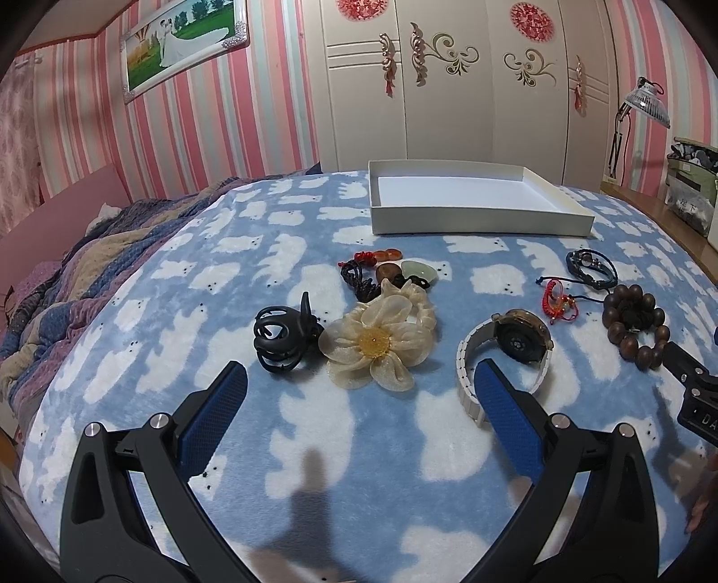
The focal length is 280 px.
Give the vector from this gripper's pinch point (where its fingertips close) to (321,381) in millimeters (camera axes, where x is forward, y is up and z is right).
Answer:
(43, -27, -24)

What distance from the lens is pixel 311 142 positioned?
1.67 m

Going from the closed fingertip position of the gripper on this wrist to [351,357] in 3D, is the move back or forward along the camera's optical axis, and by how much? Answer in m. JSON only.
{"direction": "forward", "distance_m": 0.039}

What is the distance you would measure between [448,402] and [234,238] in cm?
32.7

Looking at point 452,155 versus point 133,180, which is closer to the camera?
point 452,155

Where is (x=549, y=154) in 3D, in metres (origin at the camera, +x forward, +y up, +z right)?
(0.981, 0.634, 0.914)

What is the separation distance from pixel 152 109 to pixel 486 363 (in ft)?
8.86

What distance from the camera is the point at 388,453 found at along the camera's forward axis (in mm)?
131

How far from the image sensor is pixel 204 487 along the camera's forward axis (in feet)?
0.36

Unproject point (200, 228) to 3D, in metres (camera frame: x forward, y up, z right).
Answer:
(0.399, 0.097, -0.263)

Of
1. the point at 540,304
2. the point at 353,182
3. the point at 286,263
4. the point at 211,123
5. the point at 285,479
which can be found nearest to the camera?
the point at 285,479

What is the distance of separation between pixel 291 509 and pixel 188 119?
239.8 cm

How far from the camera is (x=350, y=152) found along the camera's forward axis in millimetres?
1148

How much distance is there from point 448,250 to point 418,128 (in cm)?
100.6

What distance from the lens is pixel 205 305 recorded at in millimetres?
241

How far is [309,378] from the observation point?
6.89 inches

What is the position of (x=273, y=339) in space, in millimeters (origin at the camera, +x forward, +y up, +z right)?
(168, -34, -54)

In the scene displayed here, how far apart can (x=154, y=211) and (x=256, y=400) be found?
75.03 inches

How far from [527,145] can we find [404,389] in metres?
1.33

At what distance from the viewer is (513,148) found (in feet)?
3.33

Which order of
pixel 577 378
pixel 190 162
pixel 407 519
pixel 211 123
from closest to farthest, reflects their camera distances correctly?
pixel 407 519, pixel 577 378, pixel 211 123, pixel 190 162

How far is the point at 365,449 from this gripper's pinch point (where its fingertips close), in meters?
0.06

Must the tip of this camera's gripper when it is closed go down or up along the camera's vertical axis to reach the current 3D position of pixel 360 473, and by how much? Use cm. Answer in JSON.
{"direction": "down", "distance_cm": 6.5}

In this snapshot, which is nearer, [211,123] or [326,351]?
[326,351]

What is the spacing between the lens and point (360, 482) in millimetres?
119

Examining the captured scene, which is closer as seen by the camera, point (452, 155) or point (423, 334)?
point (423, 334)

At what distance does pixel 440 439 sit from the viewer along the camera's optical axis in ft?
0.44
